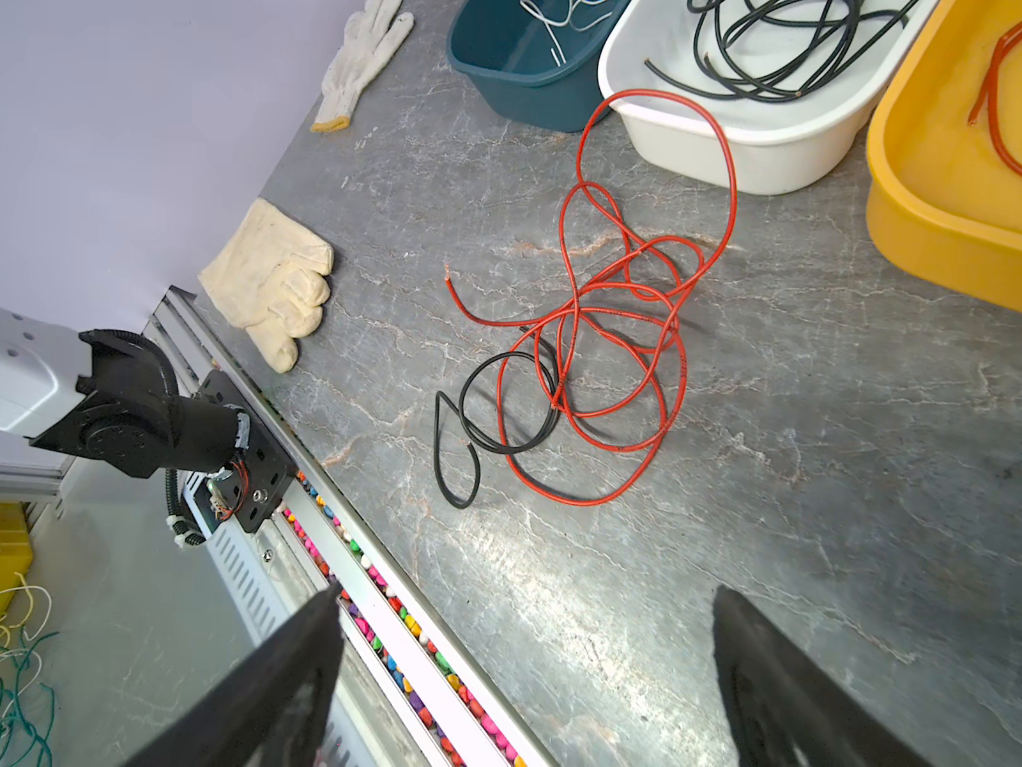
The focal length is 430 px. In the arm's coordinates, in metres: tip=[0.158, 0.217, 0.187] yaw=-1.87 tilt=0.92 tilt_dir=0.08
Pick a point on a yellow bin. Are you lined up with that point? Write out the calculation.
Yellow bin: pixel (1014, 243)
Where the gripper would land if lowered straight down: (658, 569)
Error right in the picture ≈ 0.156 m
Error up in the picture ≈ 0.112 m
Picture right, in the arm's axes = (cos(yaw), sin(yaw)) = (cos(-1.87), sin(-1.87)) = (-0.295, -0.956)
Picture up, in the arm's axes = (-sin(yaw), cos(yaw)) = (0.956, -0.295)
Move = error right · picture right + error up · picture up = 0.156 · (-0.295, -0.956) + 0.112 · (0.956, -0.295) = (0.061, -0.182) m
Goal = tip + move = (0.158, 0.217) + (0.061, -0.182) = (0.219, 0.035) m
Length of the move = √(0.061² + (-0.182)²) = 0.192 m
Lined up (within 0.02 m)? 0.192 ≥ 0.02, so no
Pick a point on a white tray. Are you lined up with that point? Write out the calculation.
White tray: pixel (789, 139)
Where the gripper would land if lowered straight down: (658, 569)
Error right in the picture ≈ 0.097 m
Error up in the picture ≈ 0.189 m
Picture right, in the arm's axes = (cos(yaw), sin(yaw)) = (cos(-1.87), sin(-1.87)) = (-0.295, -0.956)
Picture up, in the arm's axes = (-sin(yaw), cos(yaw)) = (0.956, -0.295)
Move = error right · picture right + error up · picture up = 0.097 · (-0.295, -0.956) + 0.189 · (0.956, -0.295) = (0.152, -0.148) m
Goal = tip + move = (0.158, 0.217) + (0.152, -0.148) = (0.310, 0.069) m
Length of the move = √(0.152² + (-0.148)²) = 0.212 m
Lined up (within 0.02 m)? 0.212 ≥ 0.02, so no
